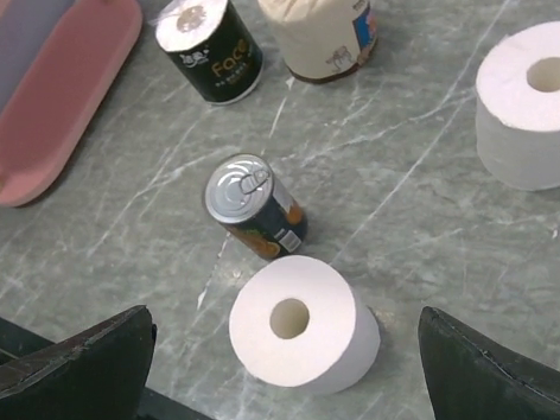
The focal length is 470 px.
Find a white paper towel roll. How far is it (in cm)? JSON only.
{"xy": [551, 84], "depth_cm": 39.8}
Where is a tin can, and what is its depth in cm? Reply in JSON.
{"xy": [248, 201], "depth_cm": 43.4}
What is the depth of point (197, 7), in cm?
55.1
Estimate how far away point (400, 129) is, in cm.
52.7
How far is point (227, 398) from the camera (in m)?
0.493
